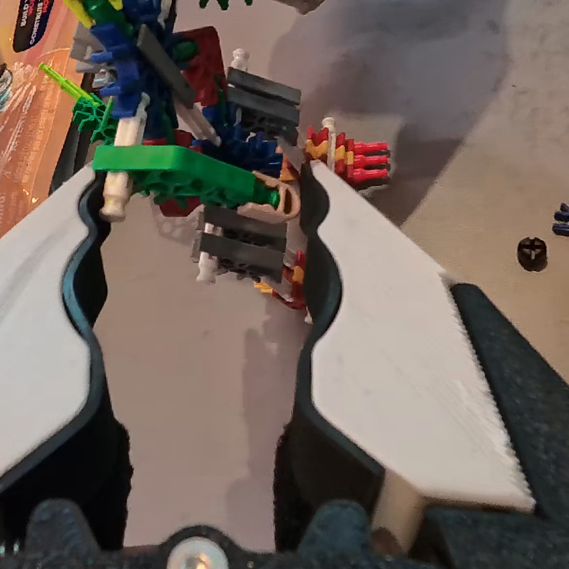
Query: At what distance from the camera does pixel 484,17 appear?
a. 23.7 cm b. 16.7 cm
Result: a.
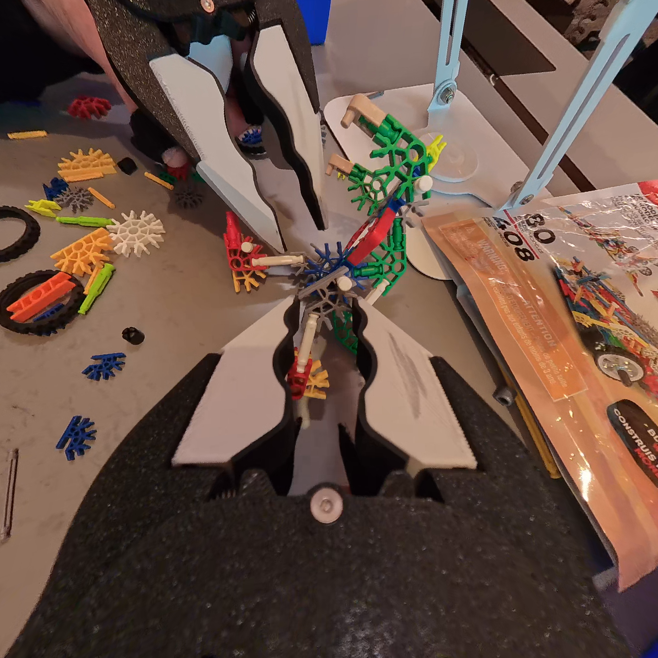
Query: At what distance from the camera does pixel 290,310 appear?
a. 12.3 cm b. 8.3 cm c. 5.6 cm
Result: a.
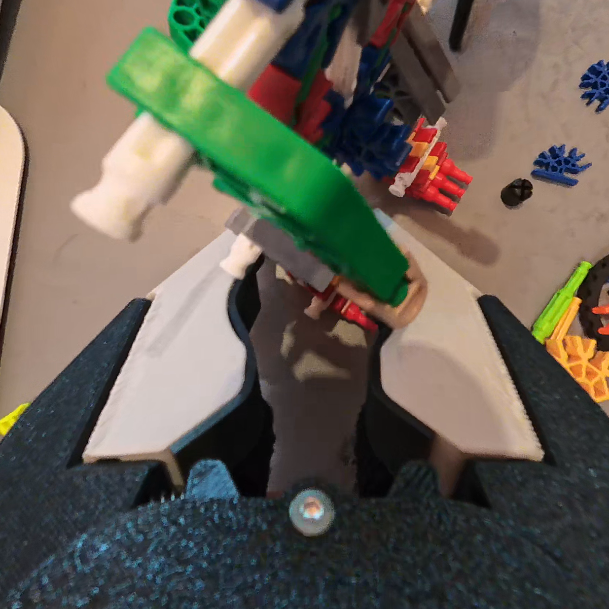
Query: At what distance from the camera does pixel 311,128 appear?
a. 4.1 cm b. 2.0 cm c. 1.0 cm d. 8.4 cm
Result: d.
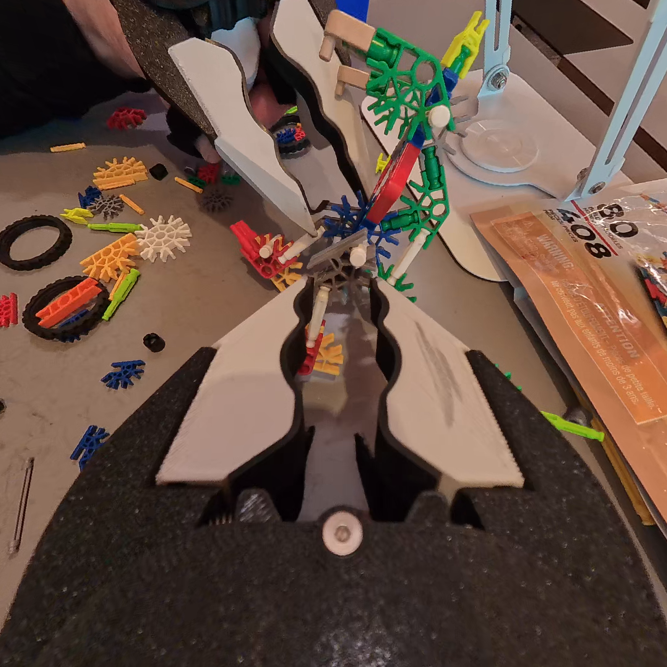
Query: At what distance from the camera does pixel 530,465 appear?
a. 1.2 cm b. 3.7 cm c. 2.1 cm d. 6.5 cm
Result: d.
